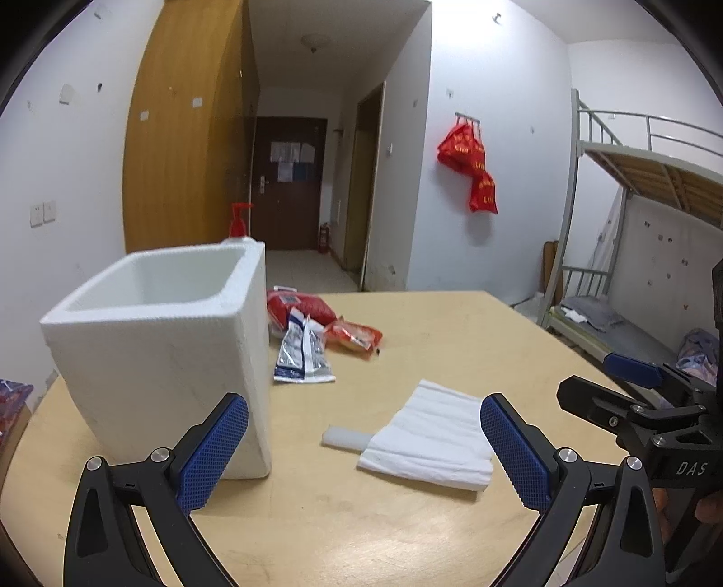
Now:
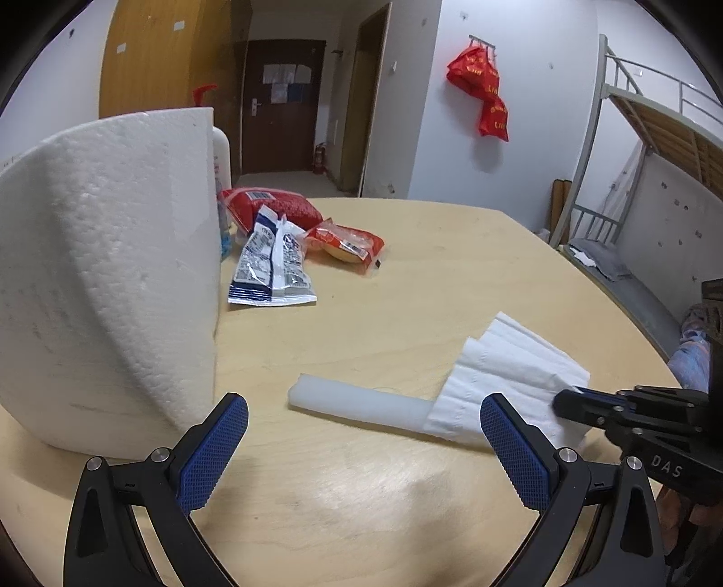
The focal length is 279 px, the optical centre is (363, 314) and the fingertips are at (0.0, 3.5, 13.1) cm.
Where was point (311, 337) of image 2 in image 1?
[333, 403]
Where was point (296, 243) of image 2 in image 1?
[318, 337]
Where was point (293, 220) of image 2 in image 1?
[315, 318]
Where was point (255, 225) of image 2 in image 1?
[289, 323]
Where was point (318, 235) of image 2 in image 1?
[334, 331]
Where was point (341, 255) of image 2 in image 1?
[351, 346]
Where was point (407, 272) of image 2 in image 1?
[401, 356]
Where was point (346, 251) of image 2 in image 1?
[354, 343]
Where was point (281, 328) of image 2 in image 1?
[312, 399]
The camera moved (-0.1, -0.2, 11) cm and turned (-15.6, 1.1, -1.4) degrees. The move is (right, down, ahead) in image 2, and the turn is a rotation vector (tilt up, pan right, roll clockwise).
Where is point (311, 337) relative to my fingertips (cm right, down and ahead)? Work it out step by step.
Match in image 1: (333, 403)
Lens distortion: small
Without the rotation = (333, 403) rotated by (15.6, -1.1, 1.4) degrees = (328, 324)
Disparity in x = 328 - 311 = 17 px
Pixels from centre = 328 - 363 = -35 px
Depth = (focal length × move right - pixels from centre × move ahead) / disparity = (279 × (-0.1) - (-35) × 11) / 17 = (-27.9 - (-385)) / 17 = 357.1 / 17 = 21.0 cm
Right of the camera = (x - centre x) × depth / focal length = (311 - 363) × 21.0 / 279 = -3.9 cm
Down from the camera = (y - centre y) × depth / focal length = (337 - 314) × 21.0 / 279 = 1.7 cm
From the fingertips = (right, down, depth) - fingertips = (-3.9, 1.7, 21.0) - (0.0, 3.5, 13.1) = (-3.9, -1.8, 7.9) cm
Would closing now pinch that exact spot? no
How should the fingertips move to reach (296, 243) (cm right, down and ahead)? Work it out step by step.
Match in image 1: (318, 337)
Lens distortion: too large to triangulate
Estimated depth ≈ 27.9 cm
Right of the camera ≈ -6.9 cm
Down from the camera ≈ -7.4 cm
From the fingertips = (right, down, depth) - fingertips = (-6.9, -7.4, 27.9) - (0.0, 3.5, 13.1) = (-6.9, -10.9, 14.8) cm
Would closing now pinch that exact spot? no
